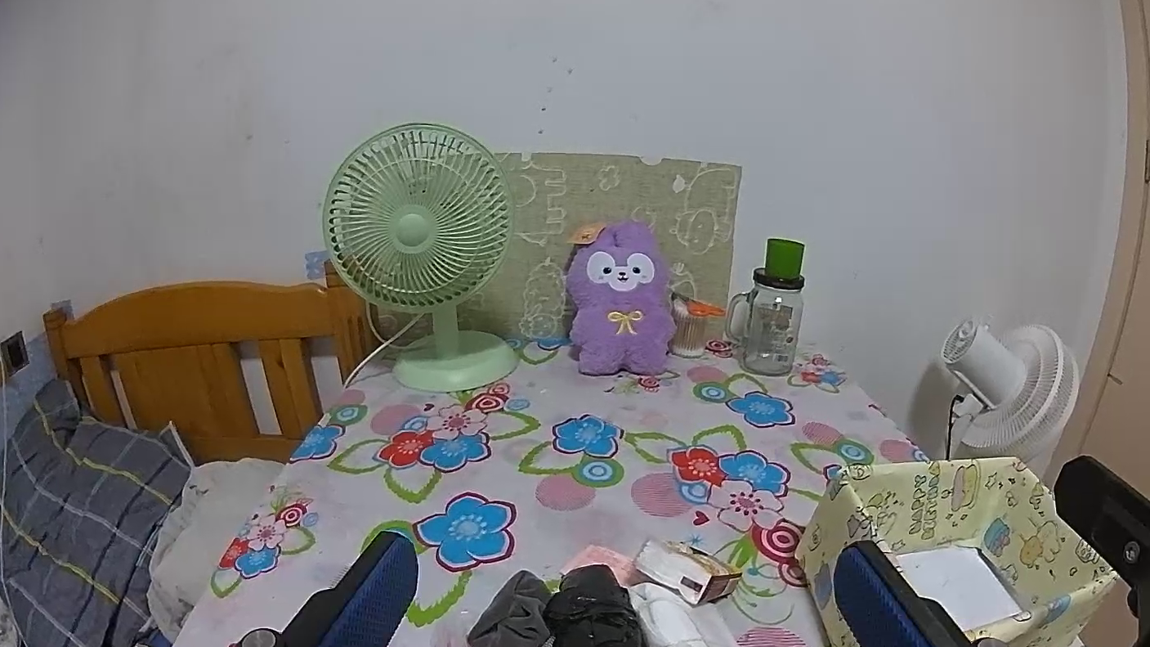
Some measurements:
I'd like to know the width of the purple plush toy at (x=624, y=325).
~12.6 centimetres.
How far does the camera sit from the green fan at (x=415, y=206)?
~45.6 centimetres.
Of the two, the grey cloth at (x=511, y=631) and the purple plush toy at (x=624, y=325), which one is farther back?
The purple plush toy.
